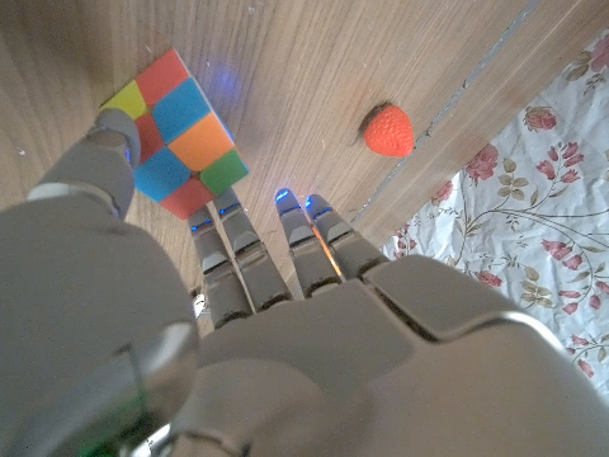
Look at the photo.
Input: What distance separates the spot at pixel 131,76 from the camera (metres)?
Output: It's about 0.136 metres away.
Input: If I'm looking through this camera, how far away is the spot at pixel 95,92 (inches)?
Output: The depth is 5.2 inches.
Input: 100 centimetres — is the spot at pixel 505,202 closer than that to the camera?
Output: yes
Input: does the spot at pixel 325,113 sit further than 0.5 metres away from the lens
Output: no
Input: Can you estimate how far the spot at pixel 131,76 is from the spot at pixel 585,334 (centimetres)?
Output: approx 69.8 centimetres
